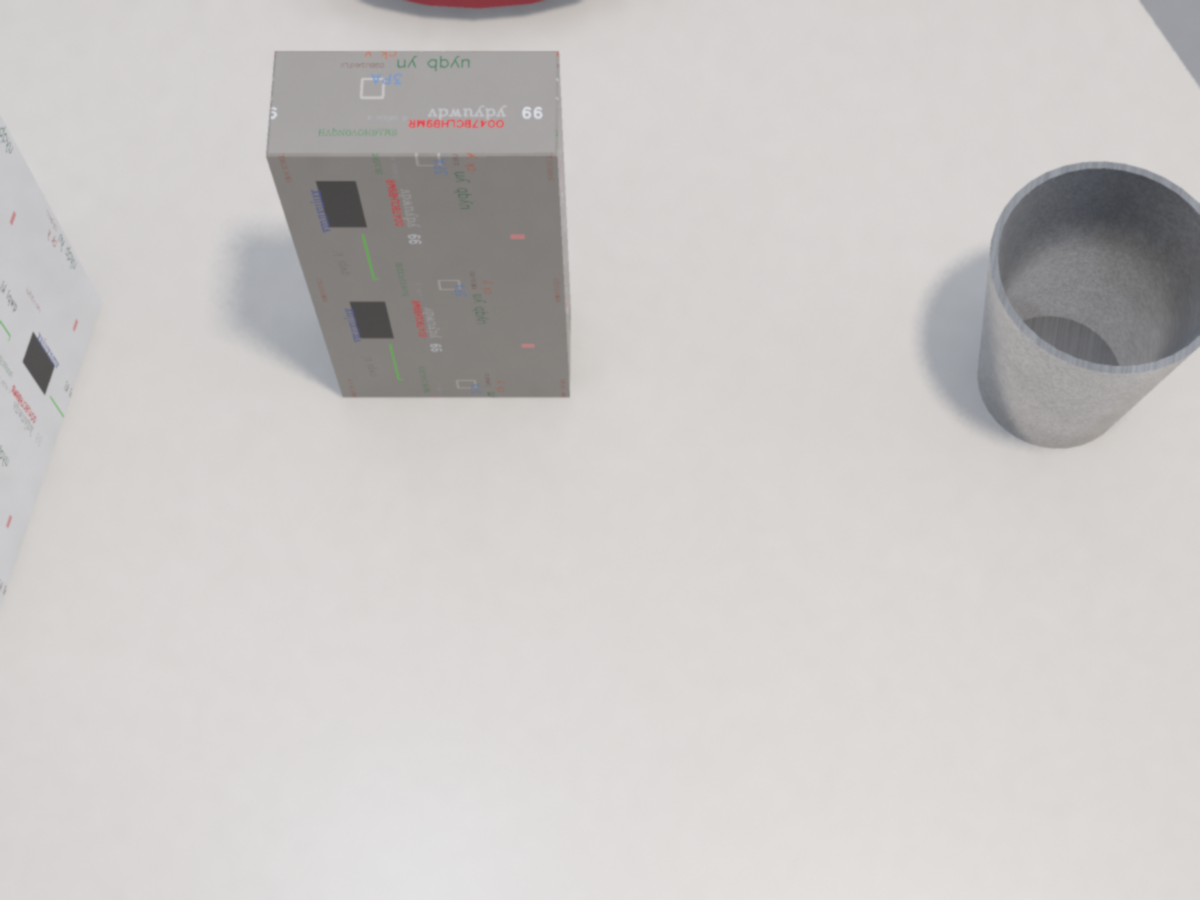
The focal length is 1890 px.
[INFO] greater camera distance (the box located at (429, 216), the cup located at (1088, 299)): the cup
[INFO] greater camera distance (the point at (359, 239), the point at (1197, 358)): the point at (1197, 358)
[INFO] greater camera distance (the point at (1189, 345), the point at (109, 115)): the point at (109, 115)
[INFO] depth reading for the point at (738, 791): 0.715 m
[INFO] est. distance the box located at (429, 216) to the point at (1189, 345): 0.274 m
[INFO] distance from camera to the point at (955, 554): 0.751 m
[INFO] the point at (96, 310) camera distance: 0.791 m
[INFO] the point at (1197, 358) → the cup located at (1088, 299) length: 0.055 m
